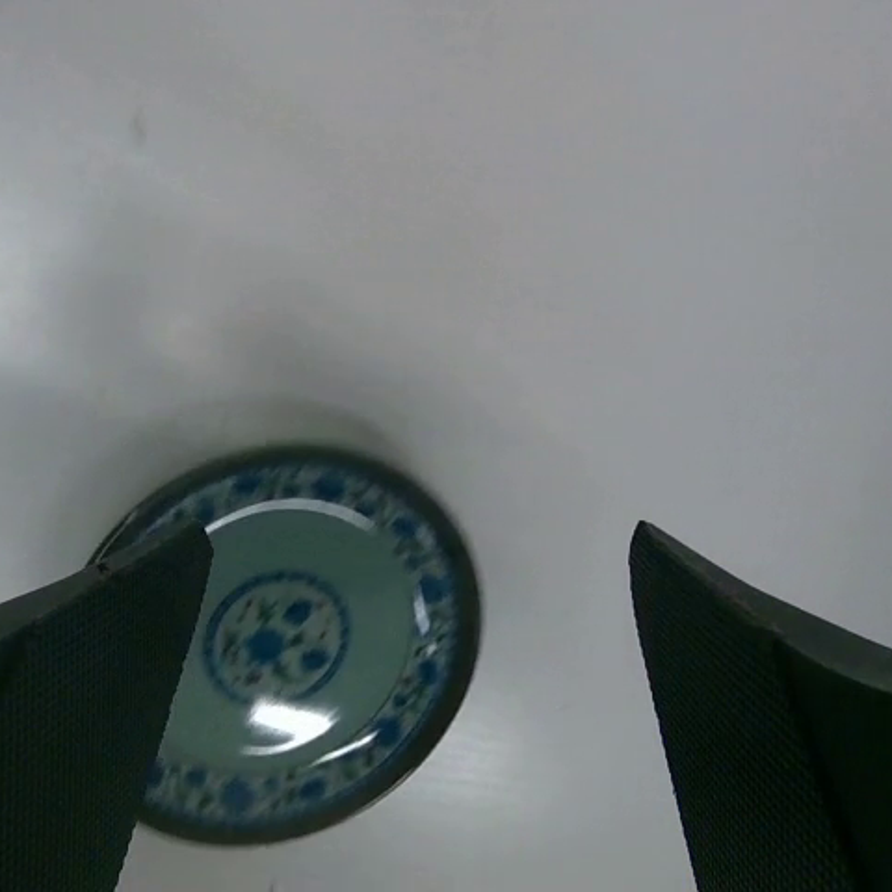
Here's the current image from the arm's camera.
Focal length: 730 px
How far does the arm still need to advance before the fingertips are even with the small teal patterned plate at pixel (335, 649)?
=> 3.6 centimetres
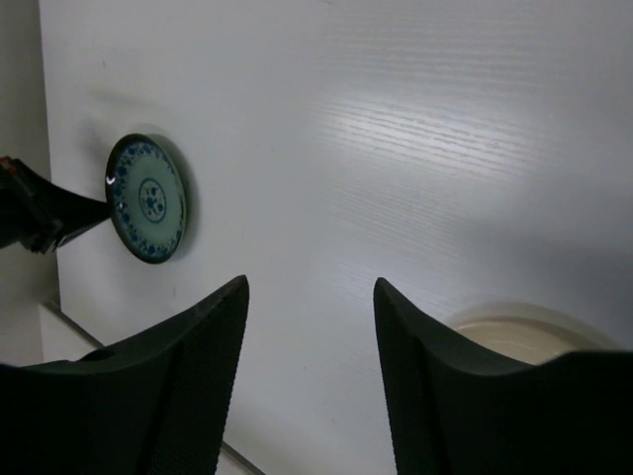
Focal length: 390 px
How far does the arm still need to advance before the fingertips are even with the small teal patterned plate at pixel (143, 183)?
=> 25.7 centimetres
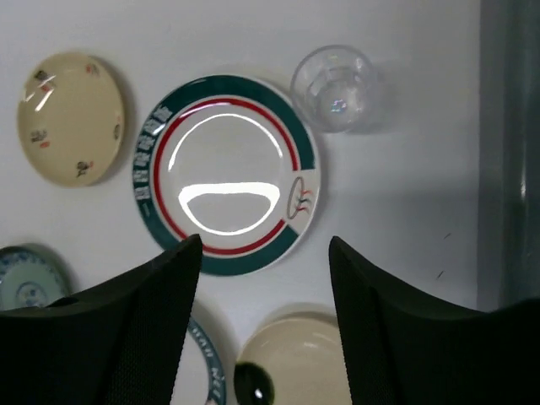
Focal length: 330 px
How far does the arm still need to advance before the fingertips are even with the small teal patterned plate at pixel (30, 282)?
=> 10.7 centimetres
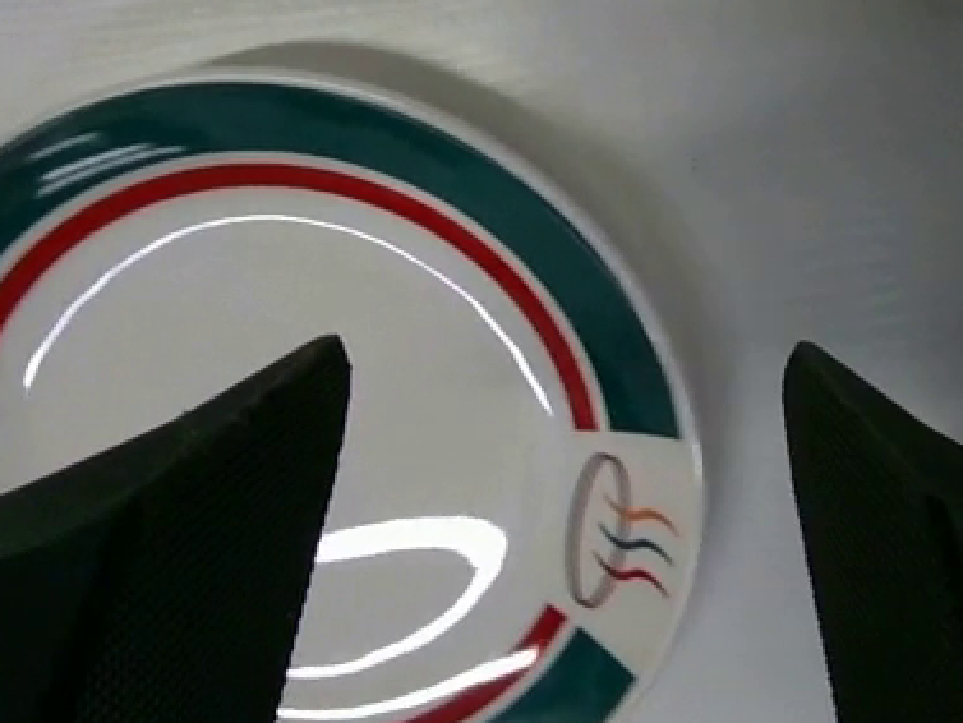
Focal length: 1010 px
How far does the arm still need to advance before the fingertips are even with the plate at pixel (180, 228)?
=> 7.3 centimetres
